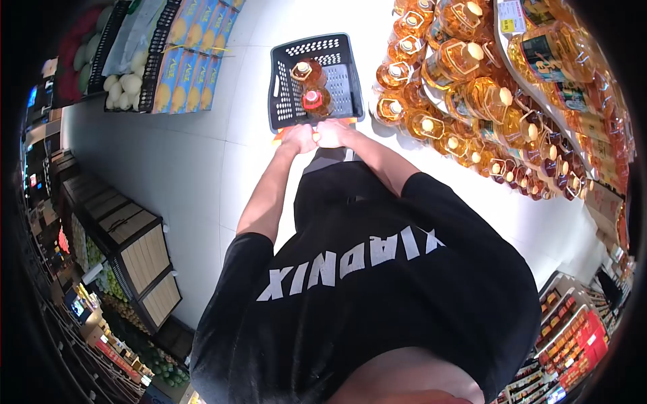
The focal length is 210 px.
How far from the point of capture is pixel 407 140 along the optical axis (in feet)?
4.19

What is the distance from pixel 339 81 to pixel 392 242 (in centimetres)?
118.8

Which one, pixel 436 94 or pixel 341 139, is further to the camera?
pixel 436 94

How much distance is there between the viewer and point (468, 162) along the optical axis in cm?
99.6

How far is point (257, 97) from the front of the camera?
4.394ft

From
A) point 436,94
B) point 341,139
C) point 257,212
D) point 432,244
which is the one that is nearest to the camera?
point 432,244

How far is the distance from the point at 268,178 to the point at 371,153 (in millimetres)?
223

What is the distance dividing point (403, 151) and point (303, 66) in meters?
0.77

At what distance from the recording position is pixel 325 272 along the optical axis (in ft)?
0.77

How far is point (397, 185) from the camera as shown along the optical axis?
374 millimetres

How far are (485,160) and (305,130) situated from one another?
113.2 cm

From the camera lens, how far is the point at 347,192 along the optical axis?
44.3 centimetres

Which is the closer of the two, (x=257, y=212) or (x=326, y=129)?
(x=257, y=212)

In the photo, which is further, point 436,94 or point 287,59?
point 287,59

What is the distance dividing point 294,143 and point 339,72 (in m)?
0.91

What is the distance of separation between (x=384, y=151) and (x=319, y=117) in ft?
2.93

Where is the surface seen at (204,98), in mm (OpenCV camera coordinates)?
(-916, -827, 1182)

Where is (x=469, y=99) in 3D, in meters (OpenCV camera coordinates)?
(0.501, -0.385, 0.523)

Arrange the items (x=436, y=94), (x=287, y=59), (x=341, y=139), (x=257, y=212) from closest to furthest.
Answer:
(x=257, y=212), (x=341, y=139), (x=436, y=94), (x=287, y=59)

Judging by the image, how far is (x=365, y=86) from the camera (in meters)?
1.10

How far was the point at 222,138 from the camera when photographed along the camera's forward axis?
142.1cm

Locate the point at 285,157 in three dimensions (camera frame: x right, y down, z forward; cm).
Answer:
(-9.5, -11.9, 46.7)

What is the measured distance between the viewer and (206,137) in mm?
1368
